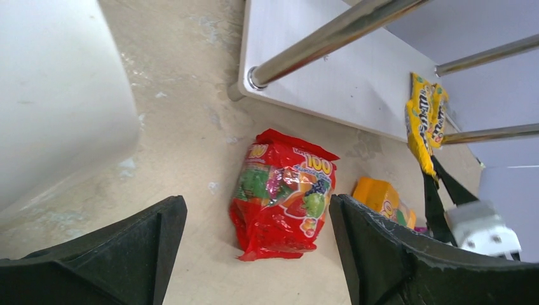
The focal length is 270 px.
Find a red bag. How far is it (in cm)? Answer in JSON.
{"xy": [285, 189], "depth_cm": 33.5}
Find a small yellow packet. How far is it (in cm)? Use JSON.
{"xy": [440, 96], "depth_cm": 55.0}
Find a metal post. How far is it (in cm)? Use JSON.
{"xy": [320, 39], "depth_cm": 23.3}
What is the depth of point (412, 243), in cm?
8.0
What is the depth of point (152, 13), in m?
0.334
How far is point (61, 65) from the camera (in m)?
0.094
